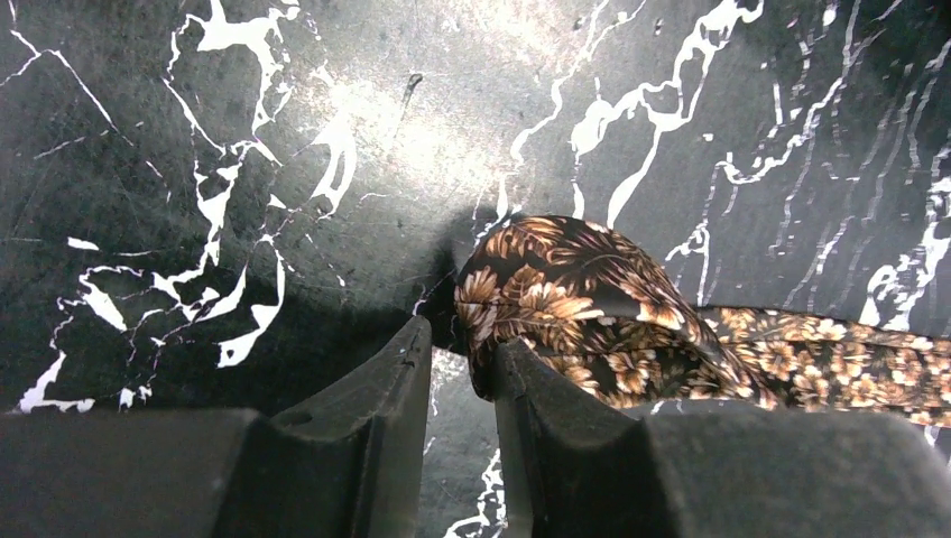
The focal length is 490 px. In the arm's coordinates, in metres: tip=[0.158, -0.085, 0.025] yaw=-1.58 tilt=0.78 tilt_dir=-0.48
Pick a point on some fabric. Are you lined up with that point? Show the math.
Fabric: at (563, 288)
Where the gripper would land if it went straight down: (458, 331)
Offset right in the image ~ 0.017 m
Offset up in the image ~ 0.018 m
Image right, in the arm's axes = (cos(yaw), sin(yaw)) = (cos(-1.58), sin(-1.58)) = (-0.009, -1.000)
Image up, in the arm's axes = (-sin(yaw), cos(yaw)) = (1.000, -0.009)
Move = offset right * image right + offset up * image up = 0.017 * (-0.009, -1.000) + 0.018 * (1.000, -0.009) = (0.018, -0.017) m
Target = tip + move = (0.158, -0.085) + (0.018, -0.017) = (0.176, -0.102) m
Distance to move = sqrt(0.018**2 + (-0.017)**2) = 0.025 m
Lined up (within 0.02 m)? 0.025 >= 0.02, so no
